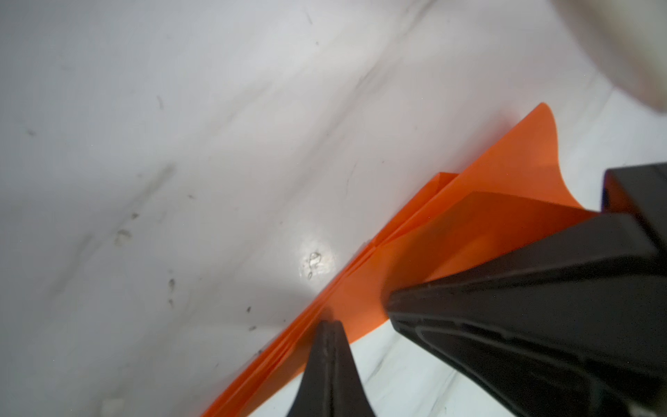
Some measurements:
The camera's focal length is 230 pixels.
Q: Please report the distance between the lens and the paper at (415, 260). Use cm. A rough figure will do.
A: 10 centimetres.
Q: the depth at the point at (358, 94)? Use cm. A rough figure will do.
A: 8 centimetres.
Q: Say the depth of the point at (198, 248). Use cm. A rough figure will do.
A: 7 centimetres.
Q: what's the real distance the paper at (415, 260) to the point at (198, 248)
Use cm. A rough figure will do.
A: 9 centimetres.
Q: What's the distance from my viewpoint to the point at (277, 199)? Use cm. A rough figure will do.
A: 8 centimetres.
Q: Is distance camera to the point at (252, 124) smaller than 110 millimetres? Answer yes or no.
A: Yes.
